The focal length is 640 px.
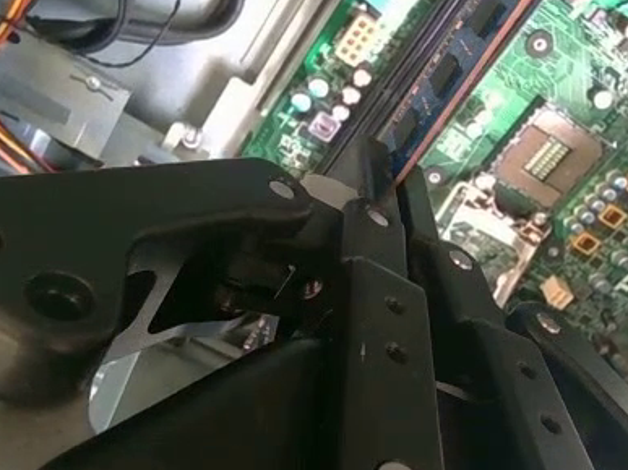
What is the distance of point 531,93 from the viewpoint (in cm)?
27.2

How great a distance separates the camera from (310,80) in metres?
0.266

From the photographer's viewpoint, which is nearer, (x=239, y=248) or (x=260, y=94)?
(x=239, y=248)

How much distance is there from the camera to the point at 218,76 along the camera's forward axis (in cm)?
29.0

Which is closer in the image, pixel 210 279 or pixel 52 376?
pixel 52 376

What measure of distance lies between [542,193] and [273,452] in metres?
0.253

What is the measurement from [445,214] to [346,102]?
0.234ft

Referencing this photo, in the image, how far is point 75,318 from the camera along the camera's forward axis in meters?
0.070

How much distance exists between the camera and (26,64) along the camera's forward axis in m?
0.231

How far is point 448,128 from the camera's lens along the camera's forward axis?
0.283 metres

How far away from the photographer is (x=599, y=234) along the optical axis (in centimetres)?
30.4

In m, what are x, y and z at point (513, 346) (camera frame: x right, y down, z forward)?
(0.030, 0.016, 0.094)

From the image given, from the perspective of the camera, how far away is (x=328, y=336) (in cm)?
9.2

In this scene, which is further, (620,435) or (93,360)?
(620,435)

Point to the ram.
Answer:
(464,72)

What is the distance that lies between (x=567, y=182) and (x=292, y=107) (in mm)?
131

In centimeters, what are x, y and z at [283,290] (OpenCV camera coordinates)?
(-0.5, 1.0, 11.2)

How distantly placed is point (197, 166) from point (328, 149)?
182 mm
